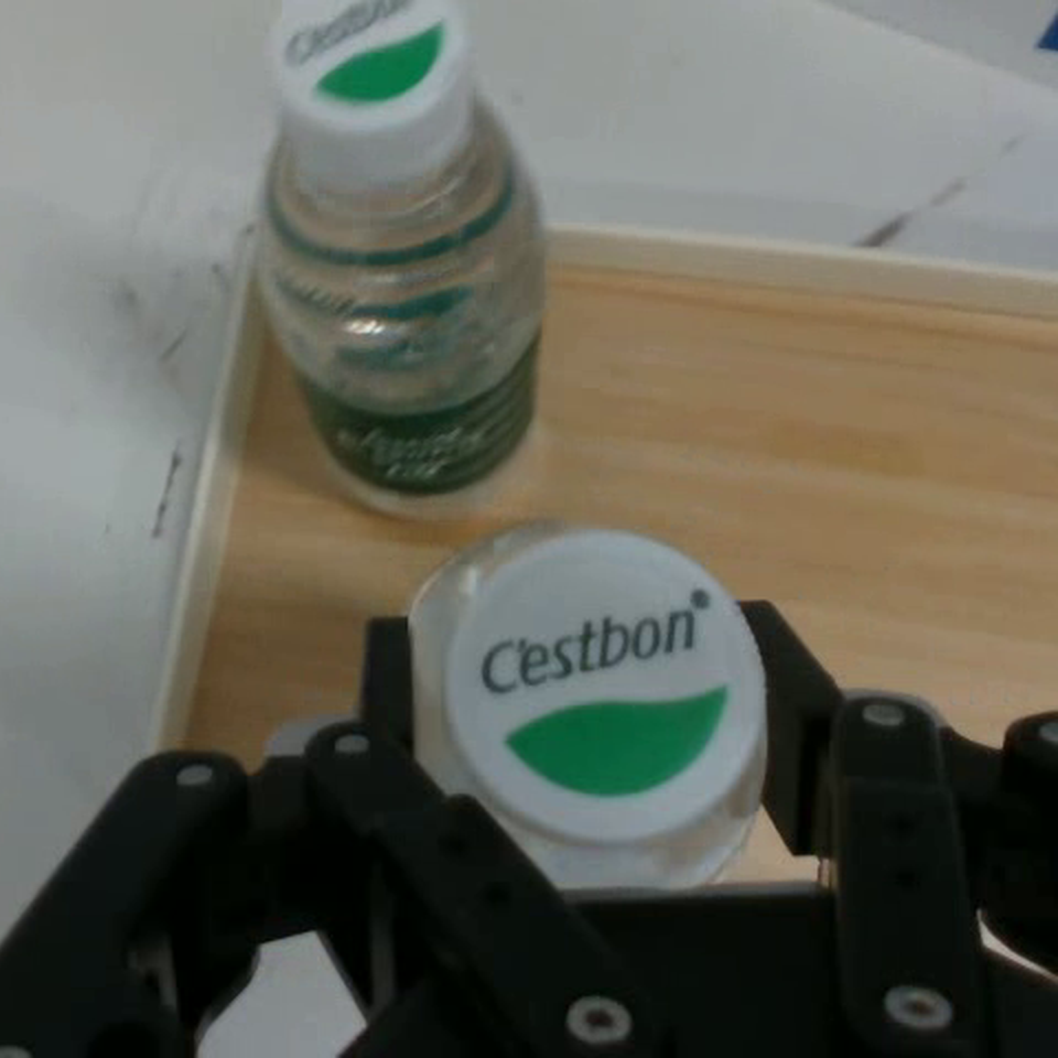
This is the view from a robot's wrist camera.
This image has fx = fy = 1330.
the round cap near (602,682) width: 1.5 inches.
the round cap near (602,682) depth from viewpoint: 6.6 inches.
